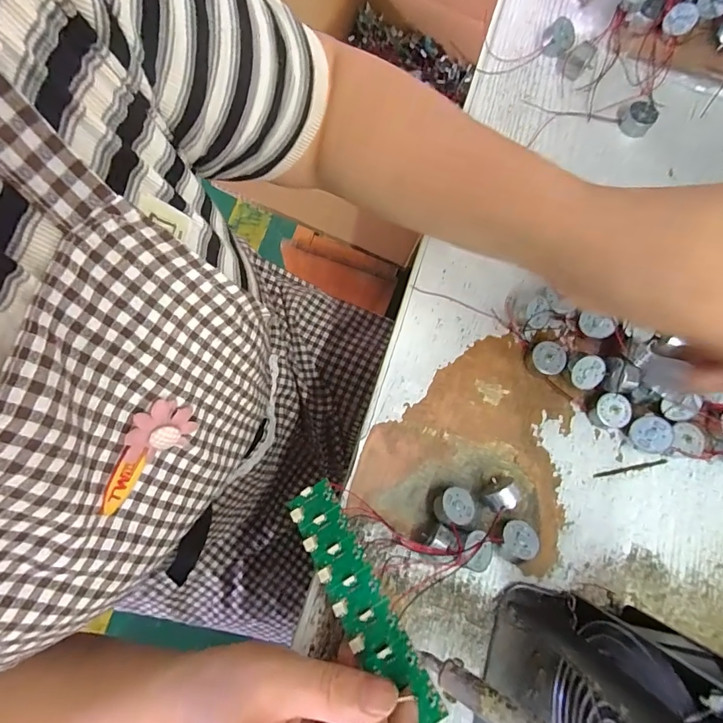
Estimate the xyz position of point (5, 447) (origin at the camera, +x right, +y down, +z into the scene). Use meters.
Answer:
(-0.131, 0.032, 0.154)

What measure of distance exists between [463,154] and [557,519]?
0.774ft

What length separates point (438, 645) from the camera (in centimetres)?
26.2

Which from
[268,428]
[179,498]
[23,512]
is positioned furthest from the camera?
[268,428]

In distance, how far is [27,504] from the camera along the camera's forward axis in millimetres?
170

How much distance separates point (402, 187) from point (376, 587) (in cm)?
23.7

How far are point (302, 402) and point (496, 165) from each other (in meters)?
0.291

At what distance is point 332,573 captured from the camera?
24.7cm

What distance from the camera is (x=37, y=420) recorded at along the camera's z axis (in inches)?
6.30

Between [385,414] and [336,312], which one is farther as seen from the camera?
[336,312]

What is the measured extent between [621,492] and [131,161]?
13.45 inches

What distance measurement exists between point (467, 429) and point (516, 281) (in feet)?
0.375

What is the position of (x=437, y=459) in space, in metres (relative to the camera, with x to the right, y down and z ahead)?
(0.052, 0.067, 0.286)

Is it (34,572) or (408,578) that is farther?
(408,578)

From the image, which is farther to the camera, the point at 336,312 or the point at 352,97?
the point at 336,312

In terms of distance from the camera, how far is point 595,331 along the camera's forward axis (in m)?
0.293

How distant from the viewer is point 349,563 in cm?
24.7

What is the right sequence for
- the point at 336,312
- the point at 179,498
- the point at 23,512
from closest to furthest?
1. the point at 23,512
2. the point at 179,498
3. the point at 336,312

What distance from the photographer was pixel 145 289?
19.0 centimetres

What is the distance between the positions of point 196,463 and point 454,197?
21.3 centimetres

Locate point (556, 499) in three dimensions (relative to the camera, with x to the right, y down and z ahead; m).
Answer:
(0.132, 0.093, 0.283)

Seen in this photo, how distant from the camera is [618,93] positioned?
346 millimetres

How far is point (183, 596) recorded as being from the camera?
44.9 centimetres
